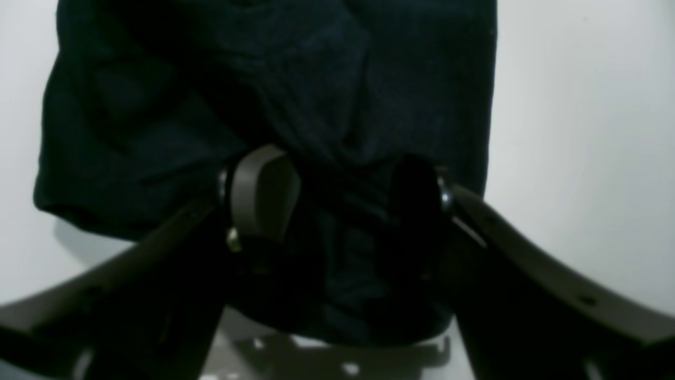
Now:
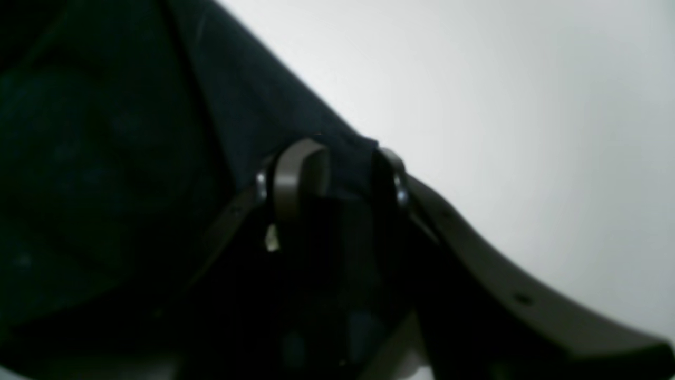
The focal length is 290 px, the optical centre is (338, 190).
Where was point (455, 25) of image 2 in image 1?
[539, 66]
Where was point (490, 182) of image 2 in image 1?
[560, 172]
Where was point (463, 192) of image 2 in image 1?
[543, 177]
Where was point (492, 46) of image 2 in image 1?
[561, 82]
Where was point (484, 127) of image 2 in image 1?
[557, 134]
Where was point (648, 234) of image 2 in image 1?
[657, 218]
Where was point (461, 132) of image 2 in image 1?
[542, 136]
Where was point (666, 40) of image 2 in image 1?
[662, 88]
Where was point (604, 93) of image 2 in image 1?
[627, 119]
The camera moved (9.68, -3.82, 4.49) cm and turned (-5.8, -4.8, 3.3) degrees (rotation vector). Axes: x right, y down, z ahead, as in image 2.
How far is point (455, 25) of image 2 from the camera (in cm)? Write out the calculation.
Same point in image 1: (539, 66)
Lens distortion: small
Without the rotation = (539, 66) rotated by (5.8, 4.8, -3.3) degrees = (581, 6)
Parallax in x = 581 - 455 = 126 px
Pixels from centre = 581 - 338 = 243 px
Depth = (focal length * move right - pixels from centre * move ahead) / parallax = (290 * 9.68 - 243 * 4.49) / 126 = (2807.2 - 1091.07) / 126 = 1716.13 / 126 = 13.6 cm
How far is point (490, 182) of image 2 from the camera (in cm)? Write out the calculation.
Same point in image 1: (560, 172)
Lens distortion: small
Without the rotation = (560, 172) rotated by (5.8, 4.8, -3.3) degrees = (603, 125)
Parallax in x = 603 - 490 = 113 px
Pixels from centre = 603 - 338 = 265 px
Depth = (focal length * move right - pixels from centre * move ahead) / parallax = (290 * 9.68 - 265 * 4.49) / 113 = (2807.2 - 1189.85) / 113 = 1617.35 / 113 = 14.3 cm
